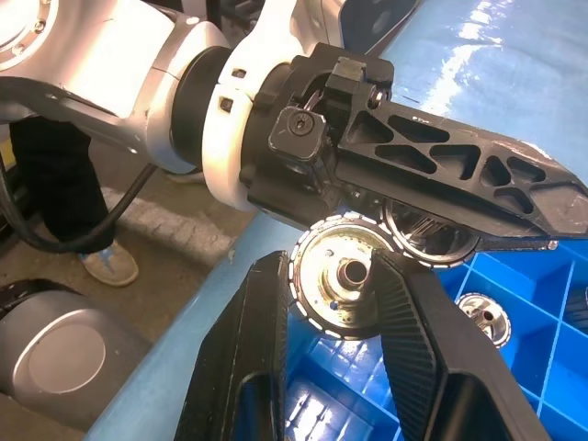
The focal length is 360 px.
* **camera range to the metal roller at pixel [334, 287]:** 10.2cm
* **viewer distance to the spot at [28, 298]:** 30.6cm
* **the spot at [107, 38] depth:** 12.9cm
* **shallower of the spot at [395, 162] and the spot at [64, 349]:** the spot at [395, 162]
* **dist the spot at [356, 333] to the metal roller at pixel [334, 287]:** 1.3cm
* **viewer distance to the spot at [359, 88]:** 10.2cm
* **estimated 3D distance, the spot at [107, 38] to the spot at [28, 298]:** 27.1cm
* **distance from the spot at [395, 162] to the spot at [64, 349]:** 30.0cm
